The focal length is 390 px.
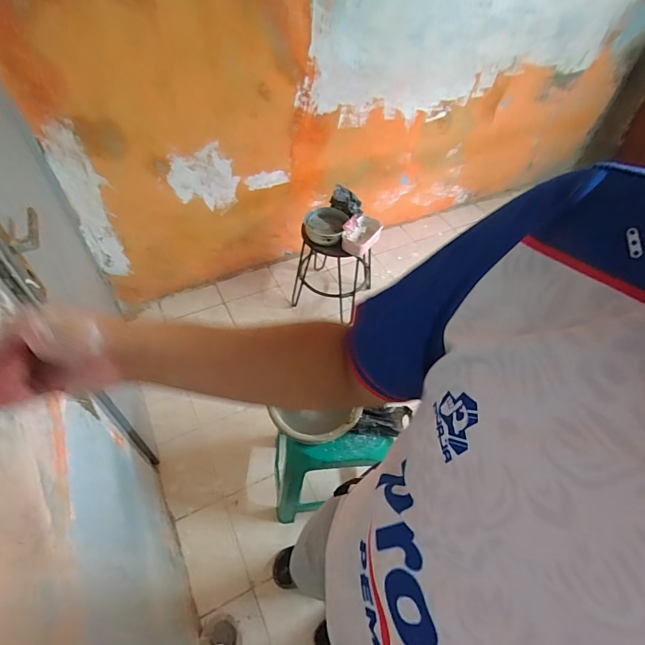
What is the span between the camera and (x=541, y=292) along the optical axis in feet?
0.689

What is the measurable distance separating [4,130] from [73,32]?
37.9cm

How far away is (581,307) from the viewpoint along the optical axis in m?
0.197

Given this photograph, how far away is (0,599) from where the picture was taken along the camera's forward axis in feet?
1.378

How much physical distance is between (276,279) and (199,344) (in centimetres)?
175.9

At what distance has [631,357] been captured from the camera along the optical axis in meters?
0.171

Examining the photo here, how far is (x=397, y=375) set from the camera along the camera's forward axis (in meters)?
0.392

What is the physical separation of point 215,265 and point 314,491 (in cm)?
120.5

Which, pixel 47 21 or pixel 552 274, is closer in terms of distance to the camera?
pixel 552 274

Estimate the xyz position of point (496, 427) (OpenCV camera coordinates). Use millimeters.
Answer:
(92, 56, 211)

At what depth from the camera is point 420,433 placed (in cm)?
28.2

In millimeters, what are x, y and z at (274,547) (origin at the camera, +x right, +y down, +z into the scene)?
(-162, 757, 1338)

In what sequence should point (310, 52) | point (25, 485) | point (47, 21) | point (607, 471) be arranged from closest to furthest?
1. point (607, 471)
2. point (25, 485)
3. point (47, 21)
4. point (310, 52)

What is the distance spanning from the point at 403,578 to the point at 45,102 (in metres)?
1.618

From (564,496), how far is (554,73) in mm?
2545

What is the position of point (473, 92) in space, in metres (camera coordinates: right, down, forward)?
(0.727, -1.112, 1.880)

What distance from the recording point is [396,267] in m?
2.207

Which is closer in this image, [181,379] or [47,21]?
[181,379]

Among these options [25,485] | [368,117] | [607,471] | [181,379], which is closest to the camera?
[607,471]

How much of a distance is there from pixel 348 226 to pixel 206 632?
1443 millimetres

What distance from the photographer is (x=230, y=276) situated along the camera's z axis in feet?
7.030

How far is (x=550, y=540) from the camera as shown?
0.183 metres

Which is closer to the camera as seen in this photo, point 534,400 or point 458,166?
point 534,400
